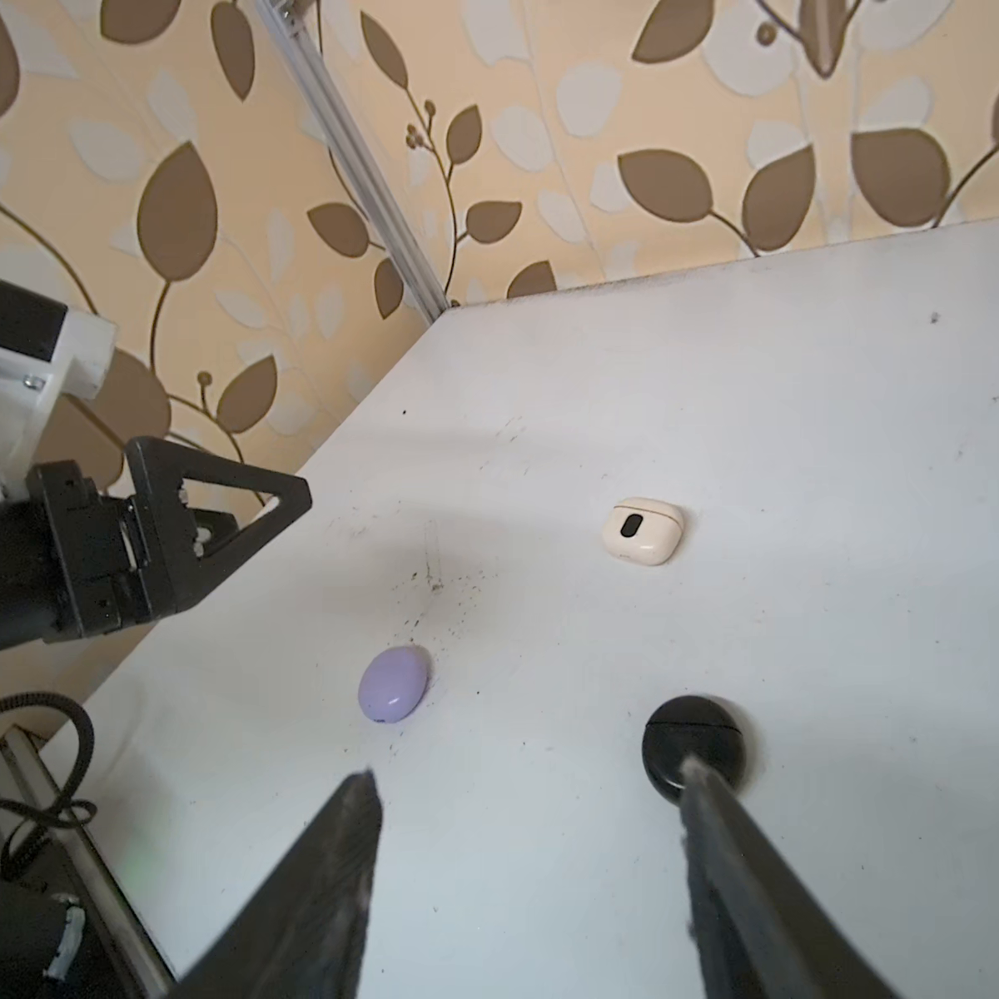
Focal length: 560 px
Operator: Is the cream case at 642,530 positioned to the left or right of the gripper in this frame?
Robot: right
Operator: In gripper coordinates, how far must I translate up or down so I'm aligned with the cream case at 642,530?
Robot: 0.105 meters down
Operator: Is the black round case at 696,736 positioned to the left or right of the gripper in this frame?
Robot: right
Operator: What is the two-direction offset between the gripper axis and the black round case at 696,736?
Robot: 0.083 meters to the right, 0.136 meters down
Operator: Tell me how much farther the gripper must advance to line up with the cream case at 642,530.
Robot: 0.256 meters
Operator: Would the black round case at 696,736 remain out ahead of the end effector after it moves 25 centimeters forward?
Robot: no
